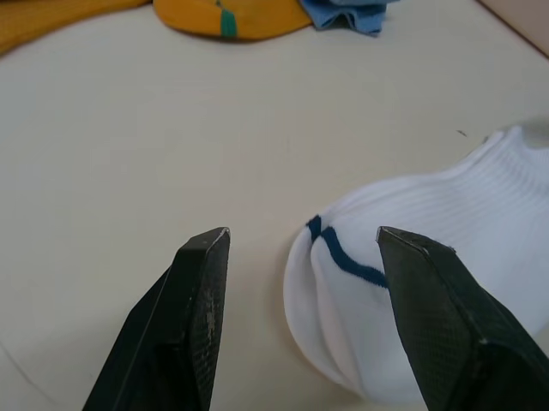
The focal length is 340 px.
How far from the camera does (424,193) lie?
17.5 cm

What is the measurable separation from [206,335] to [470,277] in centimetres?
5.4

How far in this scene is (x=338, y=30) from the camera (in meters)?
0.262

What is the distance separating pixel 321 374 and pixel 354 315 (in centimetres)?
2.4

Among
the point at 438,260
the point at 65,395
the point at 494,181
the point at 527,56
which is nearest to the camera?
the point at 438,260

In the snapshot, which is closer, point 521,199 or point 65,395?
point 65,395

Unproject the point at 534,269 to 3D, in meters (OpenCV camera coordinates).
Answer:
(0.127, 0.031, 0.163)

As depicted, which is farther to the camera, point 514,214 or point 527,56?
point 527,56

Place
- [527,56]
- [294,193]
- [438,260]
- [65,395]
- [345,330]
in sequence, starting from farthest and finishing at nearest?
1. [527,56]
2. [294,193]
3. [345,330]
4. [65,395]
5. [438,260]

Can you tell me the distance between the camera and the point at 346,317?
0.123 metres

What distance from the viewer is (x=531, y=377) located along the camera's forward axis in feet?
0.169

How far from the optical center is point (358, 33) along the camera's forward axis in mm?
266

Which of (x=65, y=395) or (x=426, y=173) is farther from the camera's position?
(x=426, y=173)

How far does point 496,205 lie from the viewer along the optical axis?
183 millimetres

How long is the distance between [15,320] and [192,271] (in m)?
0.076

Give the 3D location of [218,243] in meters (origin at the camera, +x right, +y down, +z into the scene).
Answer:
(-0.013, 0.009, 0.083)

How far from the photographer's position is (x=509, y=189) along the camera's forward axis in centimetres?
19.3

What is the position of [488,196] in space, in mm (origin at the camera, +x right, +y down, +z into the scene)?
(119, -5, 185)

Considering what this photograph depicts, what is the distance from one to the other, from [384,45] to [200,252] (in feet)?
0.833

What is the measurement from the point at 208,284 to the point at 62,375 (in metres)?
0.065

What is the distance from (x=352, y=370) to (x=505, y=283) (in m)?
0.090

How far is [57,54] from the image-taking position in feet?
0.583

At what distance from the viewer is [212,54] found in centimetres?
20.7
